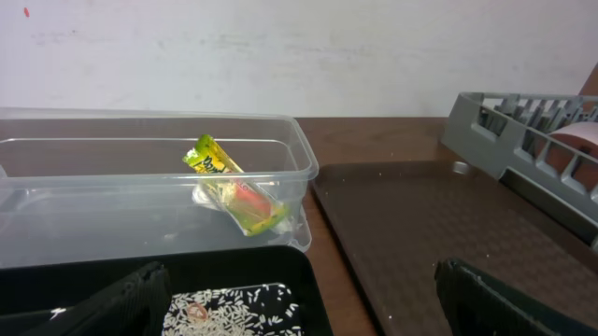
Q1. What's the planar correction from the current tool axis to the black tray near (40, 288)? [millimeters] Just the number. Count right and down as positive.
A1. -197, +110

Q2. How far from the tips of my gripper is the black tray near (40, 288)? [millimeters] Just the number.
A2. 244

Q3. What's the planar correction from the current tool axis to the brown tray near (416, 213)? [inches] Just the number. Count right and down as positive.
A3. +5.9, +6.1

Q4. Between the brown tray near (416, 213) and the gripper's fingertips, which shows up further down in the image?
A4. the gripper's fingertips

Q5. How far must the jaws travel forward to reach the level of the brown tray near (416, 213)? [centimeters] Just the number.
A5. 26.1

